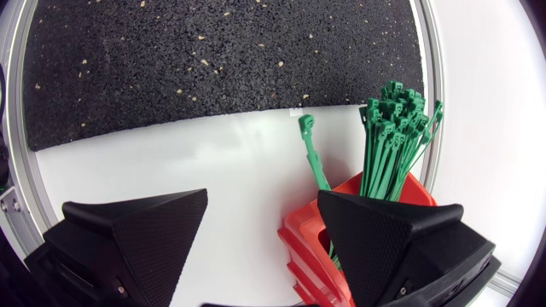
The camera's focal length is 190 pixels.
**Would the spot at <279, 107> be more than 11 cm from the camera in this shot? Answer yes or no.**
Yes.

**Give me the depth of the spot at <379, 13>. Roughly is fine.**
Around 20 cm.

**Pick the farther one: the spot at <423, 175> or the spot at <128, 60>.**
The spot at <423, 175>.

